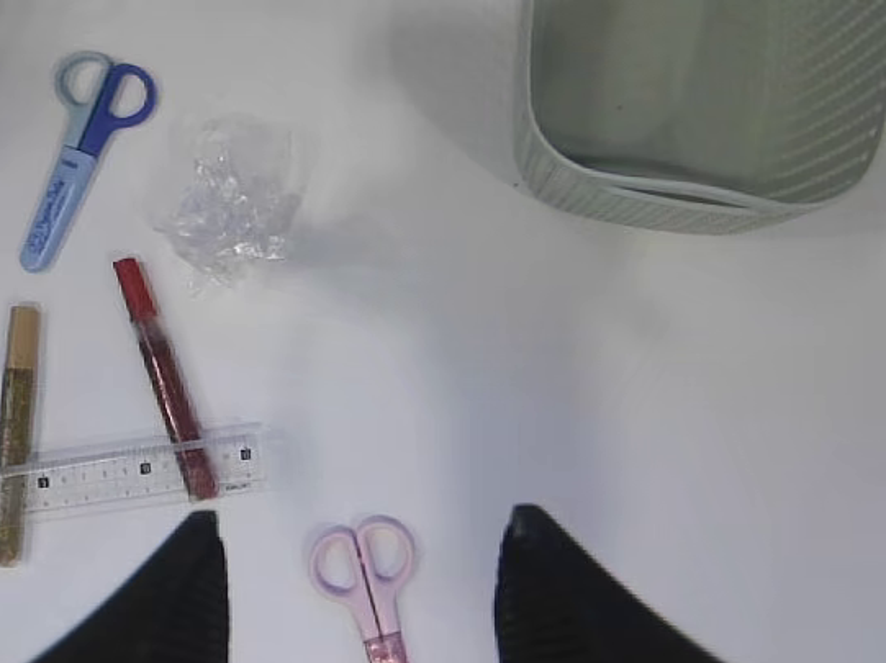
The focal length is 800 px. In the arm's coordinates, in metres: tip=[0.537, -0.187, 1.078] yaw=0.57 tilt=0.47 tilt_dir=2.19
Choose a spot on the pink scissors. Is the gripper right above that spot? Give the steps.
Pink scissors: at (379, 629)
Where the gripper would land: (363, 438)
Gap right in the picture: about 0.006 m
Gap up in the picture: about -0.092 m
Picture right, in the arm's axes = (cos(yaw), sin(yaw)) = (cos(0.57), sin(0.57)) = (0.842, 0.540)
Picture up, in the arm's axes = (-sin(yaw), cos(yaw)) = (-0.540, 0.842)
Move = gap right * picture right + gap up * picture up = 0.006 * (0.842, 0.540) + (-0.092) * (-0.540, 0.842) = (0.055, -0.074) m
New position = tip + move = (0.537, -0.187) + (0.055, -0.074) = (0.592, -0.261) m
Distance to move = sqrt(0.055^2 + (-0.074)^2) = 0.092 m
Lined up (within 0.02 m)? 0.092 >= 0.02, so no
